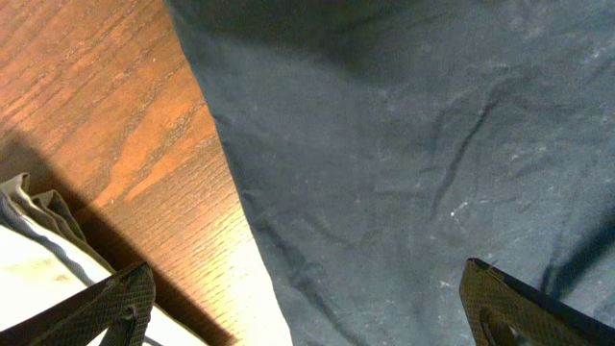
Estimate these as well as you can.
For the fingers to point straight at the navy garment at [413, 113], how much horizontal and vertical travel is needed?
[1] right 5.9 cm and up 2.9 cm
[2] left 5.9 cm and down 2.9 cm
[3] right 5.9 cm and down 2.9 cm
[4] left 5.9 cm and up 2.9 cm

1

What is the depth gap between the gripper fingertips and the navy garment at [413, 113], along the approach direction only?
[1] 9.6 cm
[2] 46.1 cm
[3] 4.4 cm
[4] 21.0 cm

1

